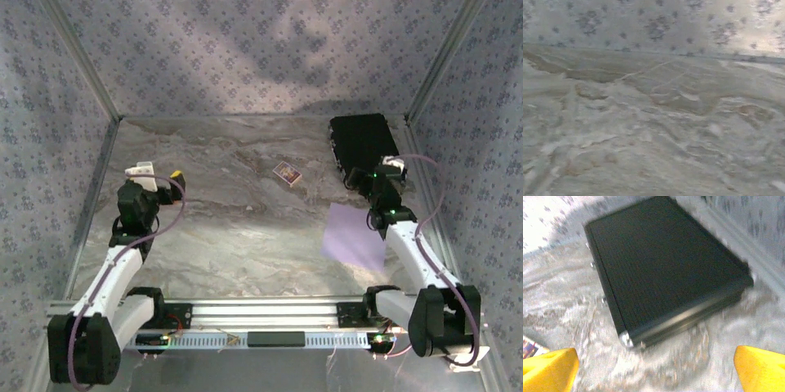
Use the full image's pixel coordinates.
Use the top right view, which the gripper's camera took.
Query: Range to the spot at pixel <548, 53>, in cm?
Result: 50.9 centimeters.
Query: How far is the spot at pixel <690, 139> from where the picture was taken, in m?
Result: 0.385 meters.
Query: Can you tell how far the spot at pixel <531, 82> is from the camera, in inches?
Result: 17.7 inches.
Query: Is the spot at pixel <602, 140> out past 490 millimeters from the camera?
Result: No.
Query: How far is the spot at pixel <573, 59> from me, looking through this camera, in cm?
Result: 50.1 centimeters.
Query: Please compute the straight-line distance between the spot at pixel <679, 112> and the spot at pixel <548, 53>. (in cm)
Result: 24.2 centimeters.
